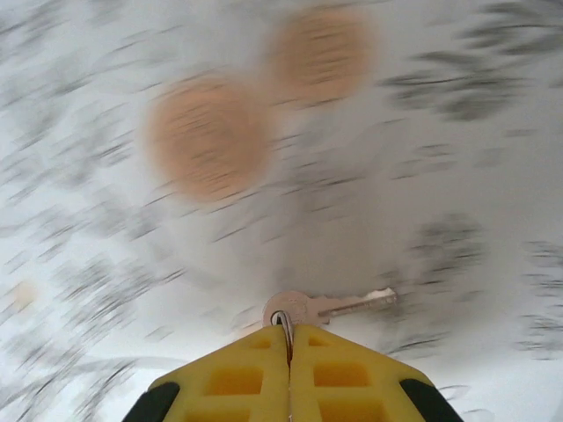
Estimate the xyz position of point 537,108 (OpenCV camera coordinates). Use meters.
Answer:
(0.065, -0.026, 0.087)

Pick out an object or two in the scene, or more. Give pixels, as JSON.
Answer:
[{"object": "thin wire ring", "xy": [283, 319]}]

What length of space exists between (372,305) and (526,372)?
46 millimetres

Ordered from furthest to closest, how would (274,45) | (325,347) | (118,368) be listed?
(118,368), (274,45), (325,347)

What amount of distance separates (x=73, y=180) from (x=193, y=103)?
5.2 centimetres

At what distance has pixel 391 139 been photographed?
9.5cm

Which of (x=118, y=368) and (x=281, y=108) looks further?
(x=118, y=368)

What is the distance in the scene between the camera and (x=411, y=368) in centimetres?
6.7

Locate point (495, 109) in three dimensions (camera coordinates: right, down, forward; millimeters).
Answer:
(55, -27, 89)

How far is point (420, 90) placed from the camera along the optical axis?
92 millimetres

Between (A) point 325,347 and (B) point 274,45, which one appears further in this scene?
(B) point 274,45

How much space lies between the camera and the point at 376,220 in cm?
9.9

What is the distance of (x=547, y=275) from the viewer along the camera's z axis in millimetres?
92

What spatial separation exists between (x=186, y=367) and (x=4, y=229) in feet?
0.34

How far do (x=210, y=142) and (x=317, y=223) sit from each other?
0.04 metres

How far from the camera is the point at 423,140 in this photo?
9.4 centimetres

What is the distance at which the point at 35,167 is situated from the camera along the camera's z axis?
4.72 inches

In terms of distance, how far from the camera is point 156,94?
107 millimetres
